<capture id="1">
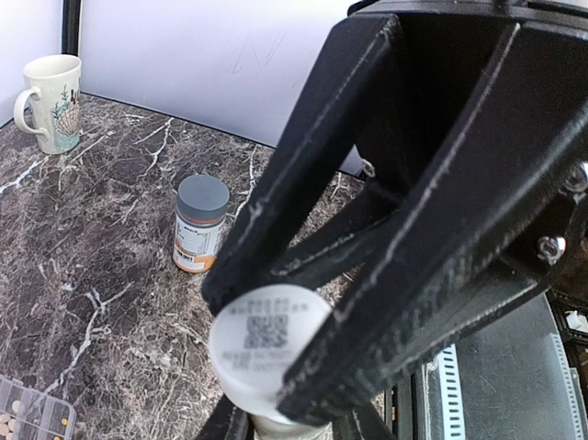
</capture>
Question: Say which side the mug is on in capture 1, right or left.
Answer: Left

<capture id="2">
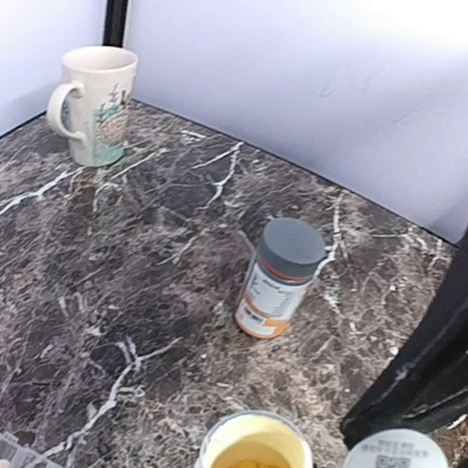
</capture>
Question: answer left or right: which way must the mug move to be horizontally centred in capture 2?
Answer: Right

